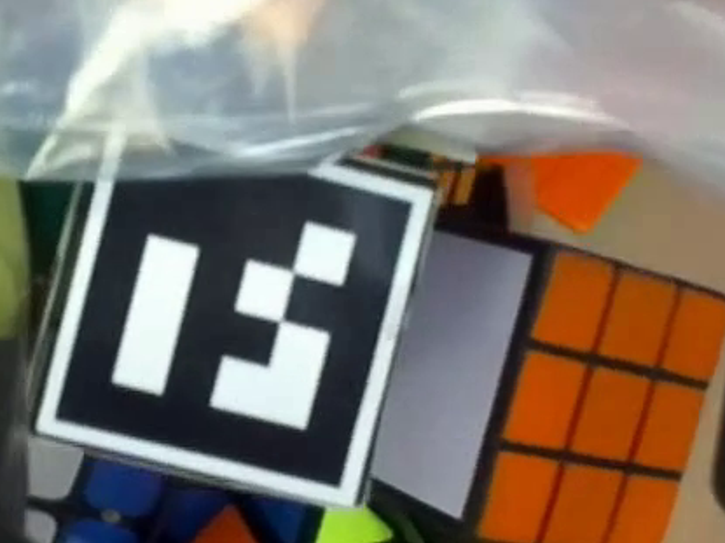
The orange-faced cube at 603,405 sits 26 cm from the camera.
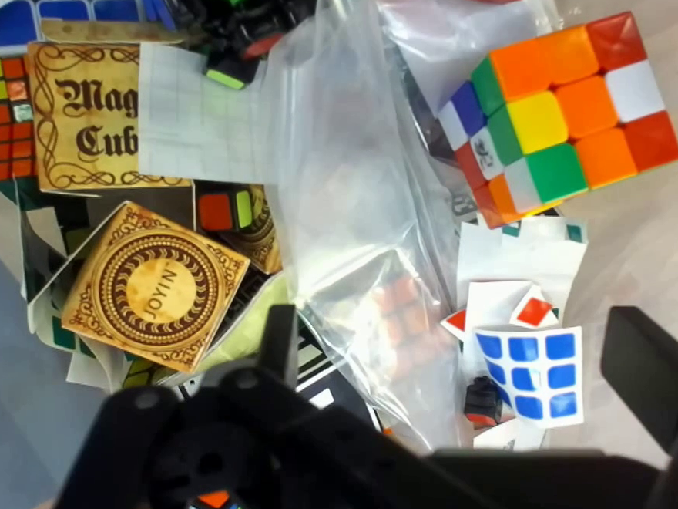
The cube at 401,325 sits 31 cm from the camera.
